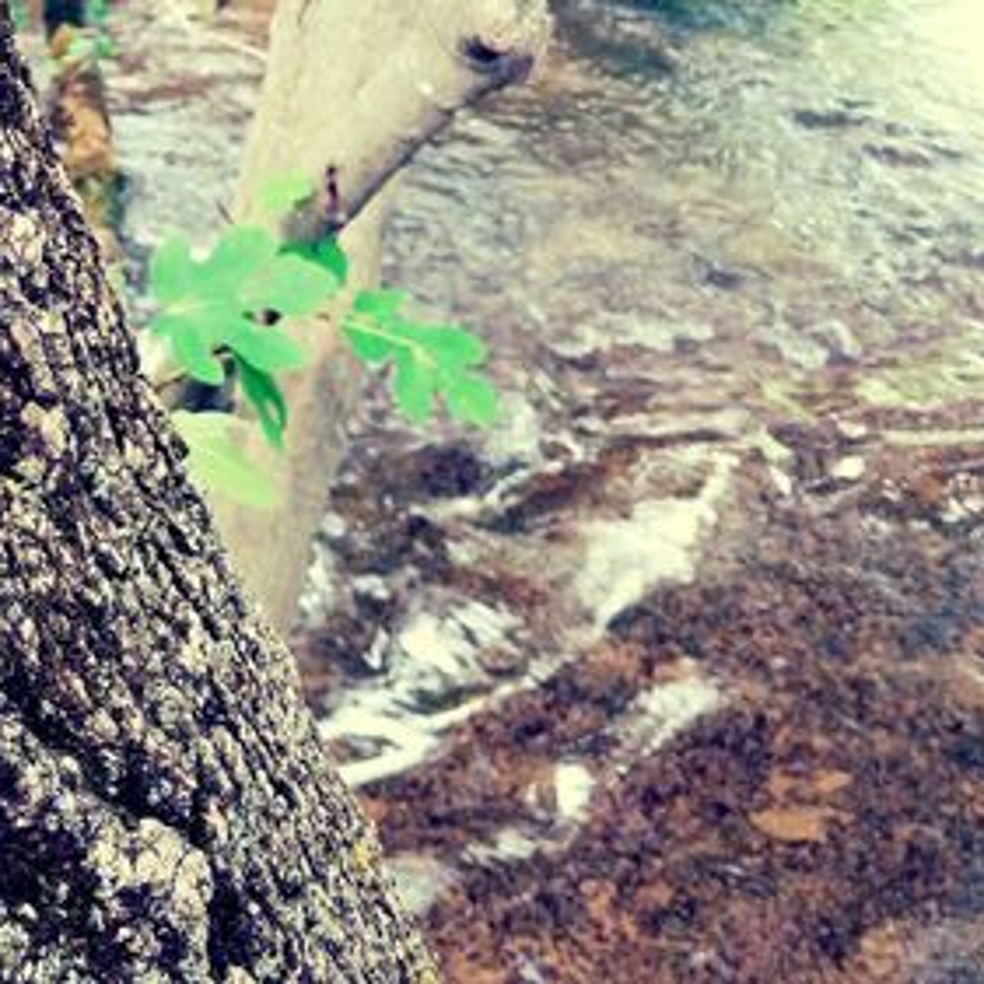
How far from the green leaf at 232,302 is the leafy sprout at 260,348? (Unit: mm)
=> 25
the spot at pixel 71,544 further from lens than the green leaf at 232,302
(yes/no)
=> no
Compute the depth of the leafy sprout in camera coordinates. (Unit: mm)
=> 1156
